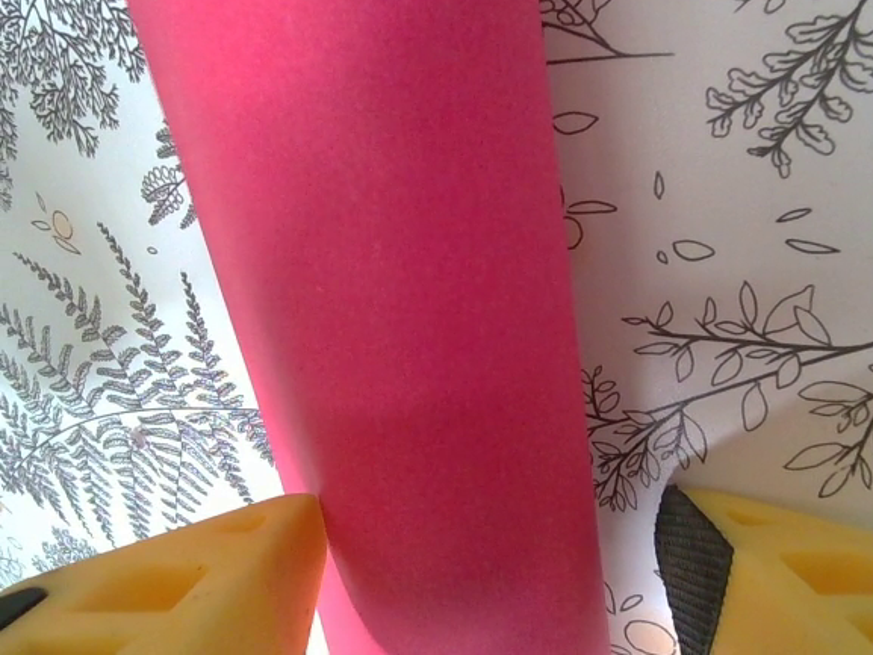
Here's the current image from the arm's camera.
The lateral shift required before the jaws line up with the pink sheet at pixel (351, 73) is 0.7 inches left.
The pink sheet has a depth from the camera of 2.6 inches.
